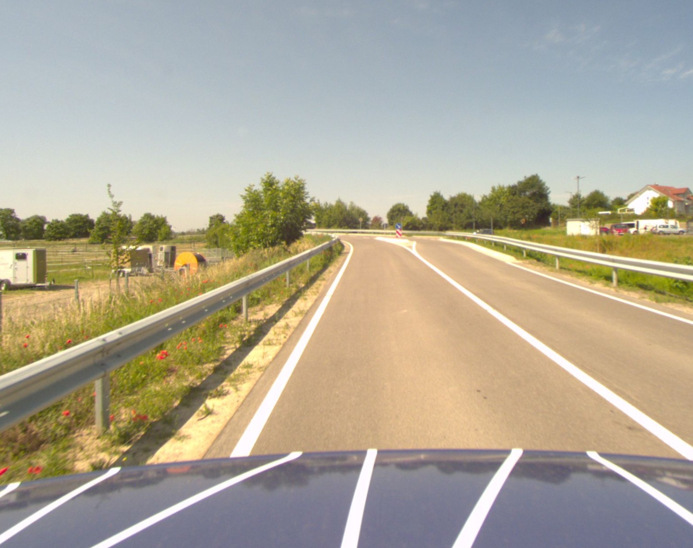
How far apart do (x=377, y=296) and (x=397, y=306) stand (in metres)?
1.47

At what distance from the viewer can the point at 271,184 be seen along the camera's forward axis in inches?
897

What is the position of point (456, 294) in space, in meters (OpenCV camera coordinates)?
(2.58, 0.47, 9.91)

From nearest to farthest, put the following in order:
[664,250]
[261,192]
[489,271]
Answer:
[489,271] < [261,192] < [664,250]

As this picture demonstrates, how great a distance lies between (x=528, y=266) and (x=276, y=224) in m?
12.2

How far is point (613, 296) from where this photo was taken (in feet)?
32.4

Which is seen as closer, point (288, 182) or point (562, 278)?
point (562, 278)

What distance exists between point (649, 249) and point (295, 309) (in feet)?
142

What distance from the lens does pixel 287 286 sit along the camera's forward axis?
1139 centimetres

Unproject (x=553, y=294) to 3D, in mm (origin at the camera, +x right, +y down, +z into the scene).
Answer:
(4957, 494, 9984)

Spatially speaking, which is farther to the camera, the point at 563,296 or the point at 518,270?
the point at 518,270

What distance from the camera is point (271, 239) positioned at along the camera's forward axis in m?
21.5

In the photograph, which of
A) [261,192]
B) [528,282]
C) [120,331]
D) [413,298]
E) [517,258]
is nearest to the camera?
[120,331]

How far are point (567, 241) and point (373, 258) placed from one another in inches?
1239

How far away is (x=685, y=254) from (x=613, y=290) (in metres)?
36.9

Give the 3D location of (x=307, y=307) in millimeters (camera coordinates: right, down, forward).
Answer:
(-816, 705, 9487)

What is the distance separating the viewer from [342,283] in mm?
12562

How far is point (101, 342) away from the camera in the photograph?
6835 mm

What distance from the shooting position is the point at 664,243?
39850mm

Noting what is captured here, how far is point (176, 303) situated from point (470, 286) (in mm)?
7028

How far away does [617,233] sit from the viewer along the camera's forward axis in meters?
43.6

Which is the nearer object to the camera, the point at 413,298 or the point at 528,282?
the point at 413,298

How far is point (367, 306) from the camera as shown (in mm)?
9032
